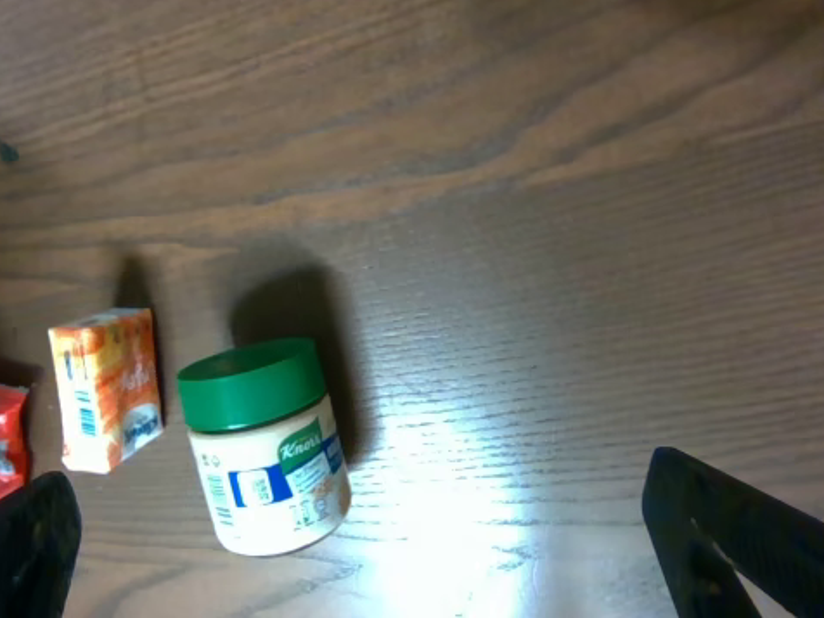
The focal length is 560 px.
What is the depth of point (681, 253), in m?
0.231
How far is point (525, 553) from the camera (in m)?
0.276
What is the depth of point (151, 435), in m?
0.310
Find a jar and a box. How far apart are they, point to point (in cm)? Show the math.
Jar: pixel (257, 407), depth ≈ 23.1 cm
Box: pixel (103, 347), depth ≈ 27.5 cm
Difference across the image ≈ 8.5 cm
Depth difference = 27.5 − 23.1 = 4.4 cm
Total distance = √(difference across the image² + depth difference²) = √(8.5² + 4.4²) = 9.6 cm
